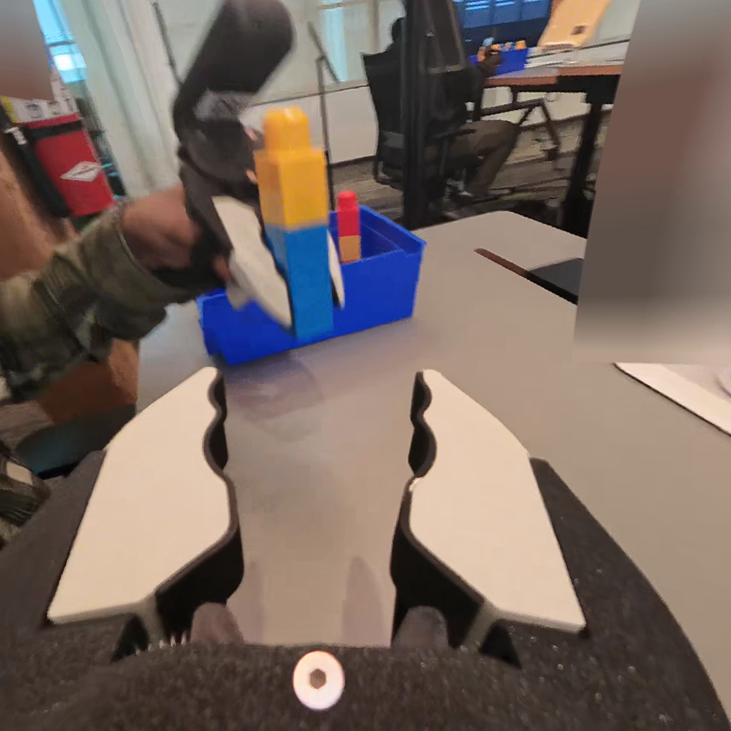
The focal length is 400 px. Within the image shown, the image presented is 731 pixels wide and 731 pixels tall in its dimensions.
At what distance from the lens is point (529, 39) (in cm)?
414.3

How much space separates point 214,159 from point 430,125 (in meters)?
2.265

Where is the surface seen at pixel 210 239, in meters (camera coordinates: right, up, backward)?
(-0.105, 0.083, -0.267)

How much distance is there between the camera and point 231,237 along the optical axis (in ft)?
0.870

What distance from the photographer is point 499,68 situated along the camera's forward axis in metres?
2.603

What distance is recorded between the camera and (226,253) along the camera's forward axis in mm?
266

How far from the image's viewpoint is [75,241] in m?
0.325

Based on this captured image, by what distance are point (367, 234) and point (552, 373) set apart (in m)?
0.365

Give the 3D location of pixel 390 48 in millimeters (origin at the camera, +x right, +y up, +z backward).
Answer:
(96, 1586, -2226)

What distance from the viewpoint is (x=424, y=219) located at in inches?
108.51

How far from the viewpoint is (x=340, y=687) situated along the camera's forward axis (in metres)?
0.046

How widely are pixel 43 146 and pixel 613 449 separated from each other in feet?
2.781

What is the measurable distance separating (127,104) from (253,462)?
4.895 metres

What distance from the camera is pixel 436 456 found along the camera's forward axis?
91 millimetres

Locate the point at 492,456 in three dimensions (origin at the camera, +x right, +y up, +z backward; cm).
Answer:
(2.7, -2.1, -9.3)

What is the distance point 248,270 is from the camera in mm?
263
